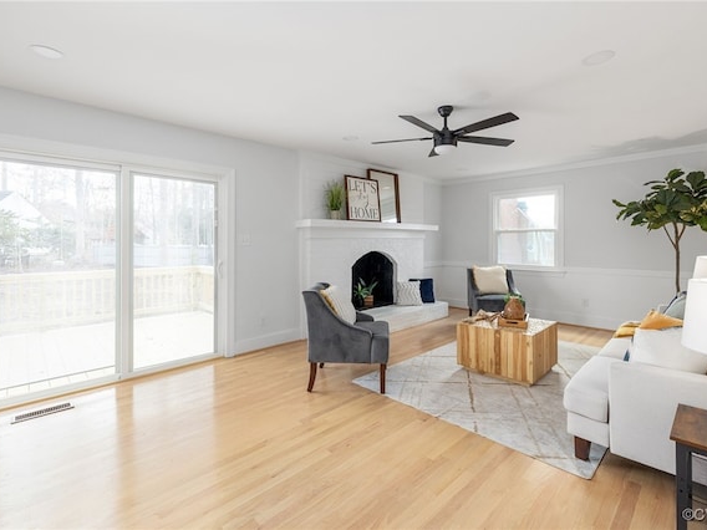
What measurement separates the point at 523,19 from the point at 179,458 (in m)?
3.11

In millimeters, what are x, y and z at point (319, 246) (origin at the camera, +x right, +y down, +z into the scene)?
(-435, -233, 4864)

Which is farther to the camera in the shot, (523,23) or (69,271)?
(69,271)

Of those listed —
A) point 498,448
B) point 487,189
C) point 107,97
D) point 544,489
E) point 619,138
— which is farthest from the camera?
point 487,189

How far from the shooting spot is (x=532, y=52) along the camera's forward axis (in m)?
2.29

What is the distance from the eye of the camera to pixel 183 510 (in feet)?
5.94

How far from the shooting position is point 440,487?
77.3 inches

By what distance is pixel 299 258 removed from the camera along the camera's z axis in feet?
15.9

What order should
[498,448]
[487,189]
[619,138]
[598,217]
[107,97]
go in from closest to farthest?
[498,448] < [107,97] < [619,138] < [598,217] < [487,189]

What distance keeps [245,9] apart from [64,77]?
66.7 inches

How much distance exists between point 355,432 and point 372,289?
141 inches

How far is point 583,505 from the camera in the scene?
70.8 inches

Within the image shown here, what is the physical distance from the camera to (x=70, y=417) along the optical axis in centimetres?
277

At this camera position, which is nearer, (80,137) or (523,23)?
(523,23)

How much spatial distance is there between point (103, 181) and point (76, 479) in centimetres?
247

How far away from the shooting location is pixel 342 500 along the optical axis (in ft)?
6.15

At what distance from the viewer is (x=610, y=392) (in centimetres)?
197

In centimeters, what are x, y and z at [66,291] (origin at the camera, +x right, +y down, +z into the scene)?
(-242, 23, 324)

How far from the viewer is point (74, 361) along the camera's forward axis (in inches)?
131

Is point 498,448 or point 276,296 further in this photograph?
point 276,296

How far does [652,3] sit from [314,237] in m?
3.69

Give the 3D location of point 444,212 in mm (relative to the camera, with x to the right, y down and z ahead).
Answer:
(1787, -1028, 7263)

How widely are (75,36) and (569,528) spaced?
3.61 m
